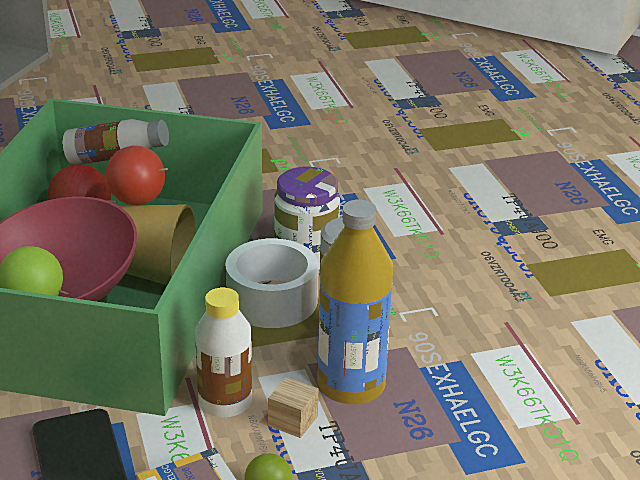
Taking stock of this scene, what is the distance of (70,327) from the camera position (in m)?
1.055

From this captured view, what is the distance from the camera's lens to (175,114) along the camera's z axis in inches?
53.15

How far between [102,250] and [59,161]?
24.6cm

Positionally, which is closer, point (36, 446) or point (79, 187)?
point (36, 446)

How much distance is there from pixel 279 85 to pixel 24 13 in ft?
1.319

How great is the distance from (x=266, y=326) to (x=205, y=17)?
847 millimetres

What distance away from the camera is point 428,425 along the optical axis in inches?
42.82

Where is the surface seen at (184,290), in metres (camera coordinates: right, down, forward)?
(-0.129, 0.048, 1.101)

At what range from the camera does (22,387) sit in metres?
1.109

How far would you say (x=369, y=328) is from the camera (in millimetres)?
1063

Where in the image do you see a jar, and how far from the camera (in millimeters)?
(305, 205), 1244 millimeters

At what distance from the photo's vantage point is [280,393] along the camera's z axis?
42.09 inches

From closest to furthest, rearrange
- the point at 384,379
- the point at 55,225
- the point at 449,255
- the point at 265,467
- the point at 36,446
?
the point at 265,467, the point at 36,446, the point at 384,379, the point at 55,225, the point at 449,255

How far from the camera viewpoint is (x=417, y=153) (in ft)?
5.027

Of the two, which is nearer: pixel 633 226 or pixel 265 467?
pixel 265 467

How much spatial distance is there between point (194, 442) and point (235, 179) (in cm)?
31.3

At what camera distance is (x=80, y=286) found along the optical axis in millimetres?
1183

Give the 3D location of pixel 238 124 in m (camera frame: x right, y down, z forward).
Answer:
(-0.094, -0.134, 1.339)
